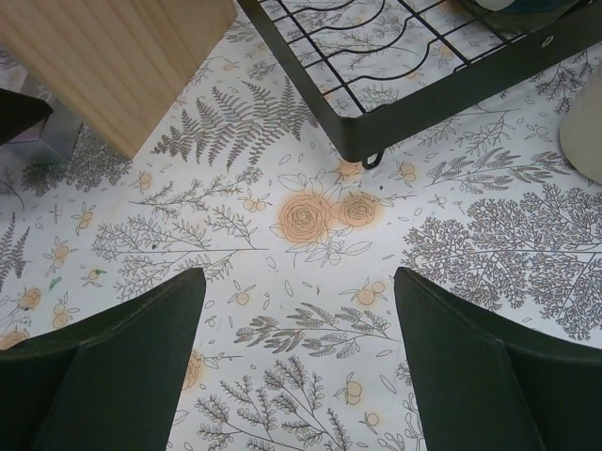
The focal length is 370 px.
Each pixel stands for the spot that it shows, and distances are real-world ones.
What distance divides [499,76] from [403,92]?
8.0 centimetres

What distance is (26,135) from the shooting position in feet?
1.062

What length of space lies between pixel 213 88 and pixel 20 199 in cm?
21.3

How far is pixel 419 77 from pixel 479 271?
176 mm

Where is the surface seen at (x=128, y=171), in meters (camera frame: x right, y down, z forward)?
(-0.159, -0.054, 0.338)

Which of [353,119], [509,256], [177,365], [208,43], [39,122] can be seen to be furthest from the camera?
[208,43]

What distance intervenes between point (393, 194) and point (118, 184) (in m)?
0.242

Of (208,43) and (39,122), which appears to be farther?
(208,43)

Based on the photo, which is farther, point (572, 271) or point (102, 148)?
point (102, 148)

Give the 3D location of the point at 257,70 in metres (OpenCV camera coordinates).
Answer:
(-0.043, -0.155, 0.359)

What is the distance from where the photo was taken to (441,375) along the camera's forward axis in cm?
9.9

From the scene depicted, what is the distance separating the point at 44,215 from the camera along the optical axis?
0.336 m

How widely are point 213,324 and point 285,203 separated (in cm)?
10.7

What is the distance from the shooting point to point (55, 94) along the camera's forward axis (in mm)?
268

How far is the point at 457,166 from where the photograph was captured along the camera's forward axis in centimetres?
28.2

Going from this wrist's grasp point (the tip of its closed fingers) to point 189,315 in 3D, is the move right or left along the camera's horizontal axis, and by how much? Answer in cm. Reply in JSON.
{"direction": "left", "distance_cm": 3.8}

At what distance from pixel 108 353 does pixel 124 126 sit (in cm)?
29.5

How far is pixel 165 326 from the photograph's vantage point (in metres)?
0.108

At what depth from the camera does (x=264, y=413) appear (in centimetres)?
23.8

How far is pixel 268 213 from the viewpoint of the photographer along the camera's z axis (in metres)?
0.295

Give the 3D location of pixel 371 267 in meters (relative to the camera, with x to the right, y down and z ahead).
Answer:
(0.050, 0.027, 0.264)

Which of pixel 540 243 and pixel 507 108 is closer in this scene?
pixel 540 243

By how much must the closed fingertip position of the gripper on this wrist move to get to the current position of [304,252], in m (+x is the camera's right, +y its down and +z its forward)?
(0.004, -0.002, 0.128)

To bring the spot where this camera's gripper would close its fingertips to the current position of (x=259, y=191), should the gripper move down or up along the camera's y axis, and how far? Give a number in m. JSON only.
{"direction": "up", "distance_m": 0.051}

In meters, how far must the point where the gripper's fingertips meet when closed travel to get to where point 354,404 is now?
0.127

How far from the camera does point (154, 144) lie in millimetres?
345

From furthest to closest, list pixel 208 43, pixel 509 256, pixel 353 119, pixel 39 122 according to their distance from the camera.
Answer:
1. pixel 208 43
2. pixel 39 122
3. pixel 509 256
4. pixel 353 119
